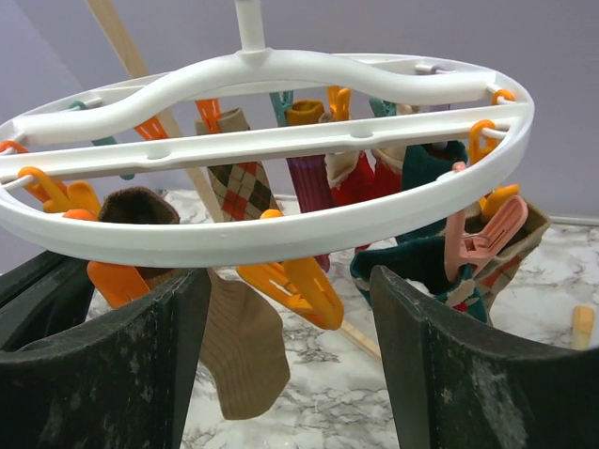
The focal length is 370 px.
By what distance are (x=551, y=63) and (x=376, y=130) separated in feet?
1.495

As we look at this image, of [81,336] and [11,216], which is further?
[11,216]

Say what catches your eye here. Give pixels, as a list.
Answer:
- brown sock (244,348)
- ring (281,235)
- orange clip (299,282)

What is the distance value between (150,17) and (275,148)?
58.4cm

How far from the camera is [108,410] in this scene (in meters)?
0.073

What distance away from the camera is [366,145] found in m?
0.170

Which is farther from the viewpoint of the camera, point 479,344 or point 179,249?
point 179,249

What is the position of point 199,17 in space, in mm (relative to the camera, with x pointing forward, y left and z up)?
(576, 157, 325)

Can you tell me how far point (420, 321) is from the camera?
86mm

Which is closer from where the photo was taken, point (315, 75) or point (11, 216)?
point (11, 216)

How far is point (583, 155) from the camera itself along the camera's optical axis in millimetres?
563

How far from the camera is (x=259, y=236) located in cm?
11.6

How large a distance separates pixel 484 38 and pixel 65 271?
0.539m

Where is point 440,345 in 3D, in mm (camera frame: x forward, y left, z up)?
(75, -29, -25)

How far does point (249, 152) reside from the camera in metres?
0.171

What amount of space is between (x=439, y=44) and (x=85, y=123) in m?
0.461

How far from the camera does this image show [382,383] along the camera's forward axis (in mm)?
540

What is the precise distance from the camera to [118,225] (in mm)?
119
